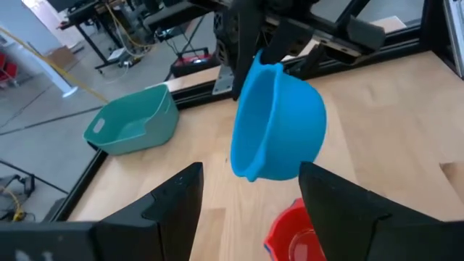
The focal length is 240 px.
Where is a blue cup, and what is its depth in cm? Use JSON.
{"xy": [279, 119], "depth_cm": 10.8}
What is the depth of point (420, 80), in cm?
39.0
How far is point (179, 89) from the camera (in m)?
0.66
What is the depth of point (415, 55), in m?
0.44
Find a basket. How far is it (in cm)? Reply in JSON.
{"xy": [134, 119], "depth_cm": 63.5}
